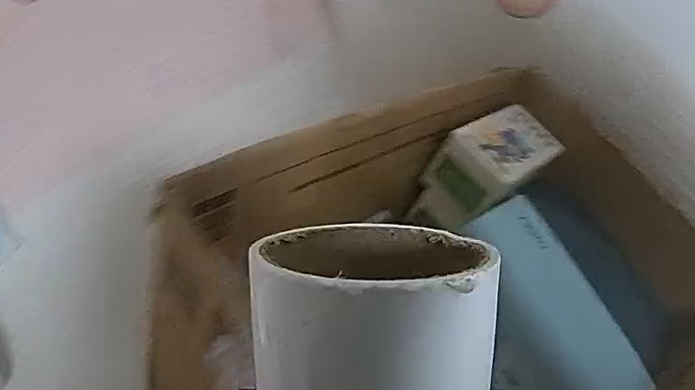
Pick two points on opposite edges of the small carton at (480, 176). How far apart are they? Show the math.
Actual span: about 5.1 cm
Opposite edges: (449, 134), (500, 203)
Apparent span = sqrt((500 - 449)^2 + (203 - 134)^2) = 86 px
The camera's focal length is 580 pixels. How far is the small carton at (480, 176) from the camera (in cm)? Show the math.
Depth = focal length * actual span / apparent span = 580 * 5.1 / 86 = 34.4 cm
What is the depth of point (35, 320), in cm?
33.8
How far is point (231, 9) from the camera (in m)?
0.49
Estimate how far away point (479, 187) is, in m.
0.34
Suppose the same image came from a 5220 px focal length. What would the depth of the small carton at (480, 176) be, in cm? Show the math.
Depth = focal length * actual span / apparent span = 5220 * 5.1 / 86 = 309.6 cm
